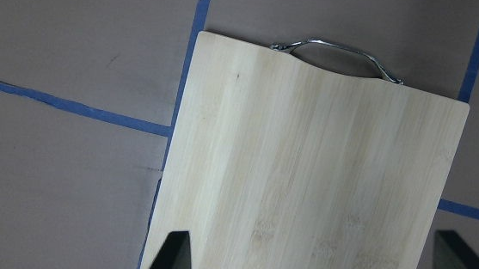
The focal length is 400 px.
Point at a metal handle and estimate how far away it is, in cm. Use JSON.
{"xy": [387, 76], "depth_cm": 34.5}
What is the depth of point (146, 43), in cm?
35.8
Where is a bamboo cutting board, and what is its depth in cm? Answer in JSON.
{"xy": [306, 172], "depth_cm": 34.8}
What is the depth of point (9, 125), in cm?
37.4
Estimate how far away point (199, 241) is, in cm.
36.0
